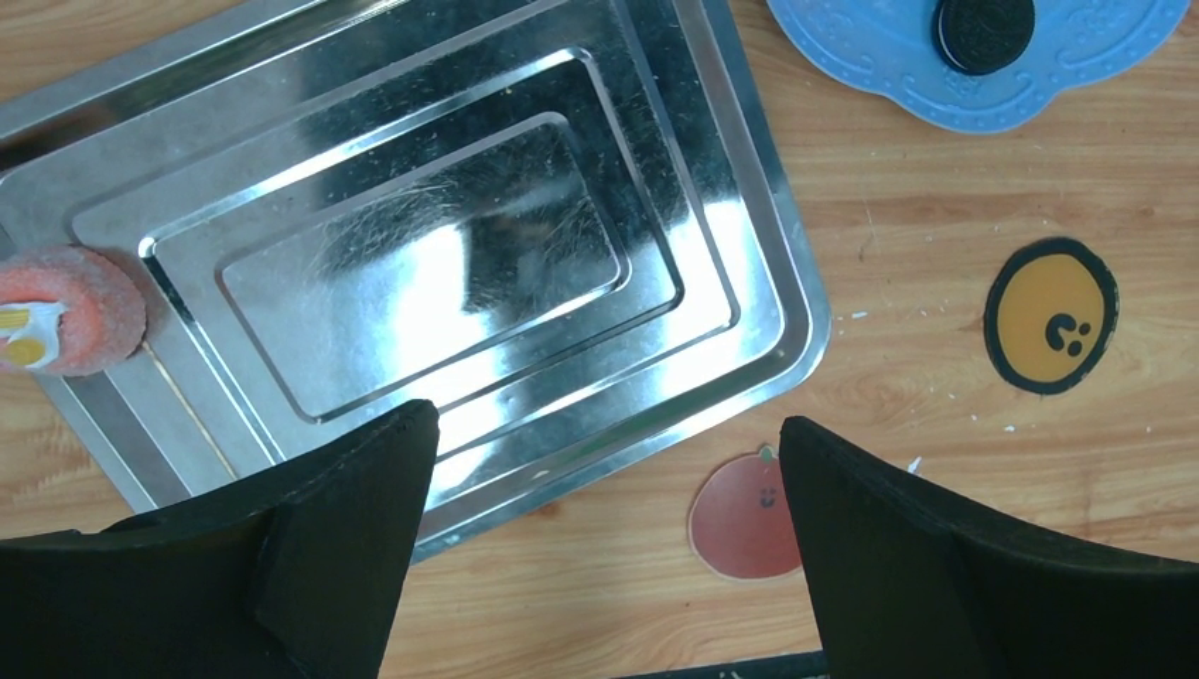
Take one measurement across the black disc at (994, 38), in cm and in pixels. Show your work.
True span ≈ 4.8 cm
Edges: (933, 38), (1031, 38)
Span in pixels = 1031 - 933 = 98 px
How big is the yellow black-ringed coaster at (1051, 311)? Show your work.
True span ≈ 8.4 cm
Edges: (1012, 384), (1086, 249)
Span in pixels = √((1086 - 1012)² + (384 - 249)²) = 154 px
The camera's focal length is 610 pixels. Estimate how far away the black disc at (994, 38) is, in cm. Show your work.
Distance from the camera = focal length · true span / span in pixels = 610 · 4.8 / 98 = 29.9 cm
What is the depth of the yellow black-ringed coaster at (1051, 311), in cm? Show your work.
Distance from the camera = focal length · true span / span in pixels = 610 · 8.4 / 154 = 33.3 cm
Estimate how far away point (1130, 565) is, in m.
0.062
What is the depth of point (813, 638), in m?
0.373
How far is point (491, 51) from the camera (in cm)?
27.2
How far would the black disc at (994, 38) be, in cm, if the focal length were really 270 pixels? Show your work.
Distance from the camera = focal length · true span / span in pixels = 270 · 4.8 / 98 = 13.2 cm
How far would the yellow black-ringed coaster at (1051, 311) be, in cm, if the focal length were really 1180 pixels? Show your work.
Distance from the camera = focal length · true span / span in pixels = 1180 · 8.4 / 154 = 64.4 cm
